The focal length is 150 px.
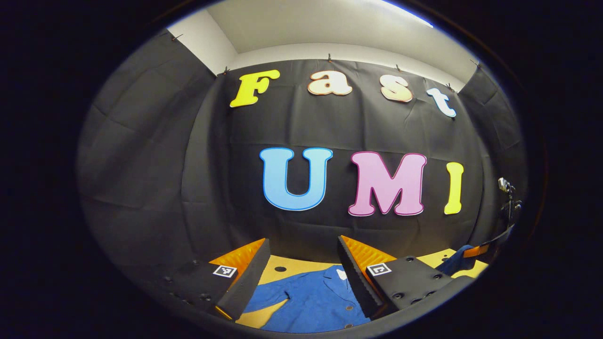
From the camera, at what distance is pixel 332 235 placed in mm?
615

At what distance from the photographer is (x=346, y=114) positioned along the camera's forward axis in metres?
0.65

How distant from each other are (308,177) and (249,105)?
56.0 centimetres

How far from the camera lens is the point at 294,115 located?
700 mm

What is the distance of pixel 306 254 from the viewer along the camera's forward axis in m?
0.66

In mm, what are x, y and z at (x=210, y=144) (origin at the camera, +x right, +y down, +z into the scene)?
(-526, -181, 748)

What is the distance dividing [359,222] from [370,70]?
98.1 cm

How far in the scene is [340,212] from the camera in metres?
0.61

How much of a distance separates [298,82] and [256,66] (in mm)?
420

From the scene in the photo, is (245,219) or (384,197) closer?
(384,197)

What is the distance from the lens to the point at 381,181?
1.832 feet

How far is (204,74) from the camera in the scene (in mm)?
722

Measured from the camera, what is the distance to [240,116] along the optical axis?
2.427 feet

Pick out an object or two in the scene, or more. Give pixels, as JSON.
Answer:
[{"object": "lifted sleeve", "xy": [452, 262]}, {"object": "jacket", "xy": [311, 301]}, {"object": "stand", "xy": [506, 188]}]

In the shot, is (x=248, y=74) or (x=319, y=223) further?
(x=248, y=74)

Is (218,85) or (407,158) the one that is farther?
(218,85)

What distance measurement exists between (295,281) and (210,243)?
1.891 ft

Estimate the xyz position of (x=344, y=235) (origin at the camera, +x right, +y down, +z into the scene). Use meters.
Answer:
(0.188, 0.315, 0.593)
